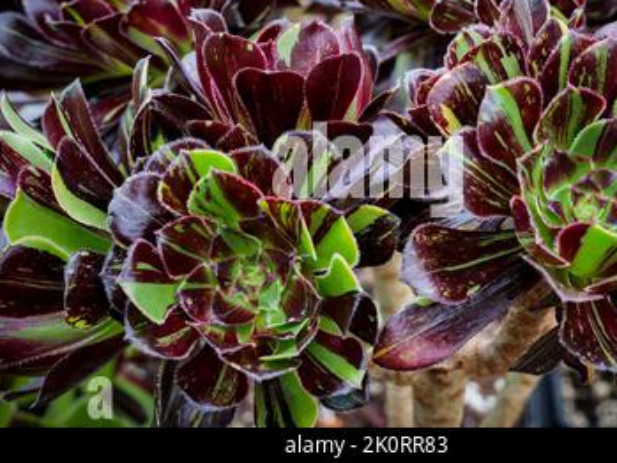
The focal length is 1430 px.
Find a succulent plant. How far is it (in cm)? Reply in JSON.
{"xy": [244, 283], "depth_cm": 69.6}
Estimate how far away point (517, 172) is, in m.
0.678
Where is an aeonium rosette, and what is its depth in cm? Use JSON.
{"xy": [283, 106], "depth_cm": 70.5}
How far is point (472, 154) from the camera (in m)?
0.679
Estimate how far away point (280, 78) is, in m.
0.696
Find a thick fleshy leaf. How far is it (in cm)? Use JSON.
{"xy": [446, 324], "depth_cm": 70.1}
